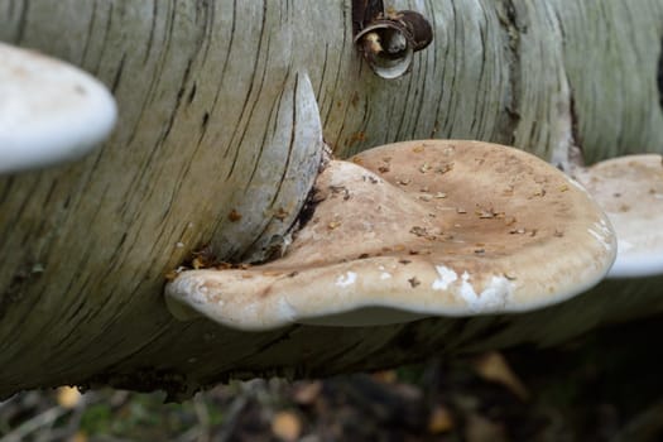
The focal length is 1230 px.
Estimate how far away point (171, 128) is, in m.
0.41
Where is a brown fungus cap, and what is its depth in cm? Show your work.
Location: (421, 243)
Edge pixels: (167, 292), (599, 209)
Span in the image = √((599 - 167)² + (292 - 209)²) = 440 px
Real span ≈ 14.5 cm
Distance = focal length · real span / span in the image = 1230 · 14.5 / 440 = 40.5 cm
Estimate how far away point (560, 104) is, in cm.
58.8
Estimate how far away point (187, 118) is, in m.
0.41
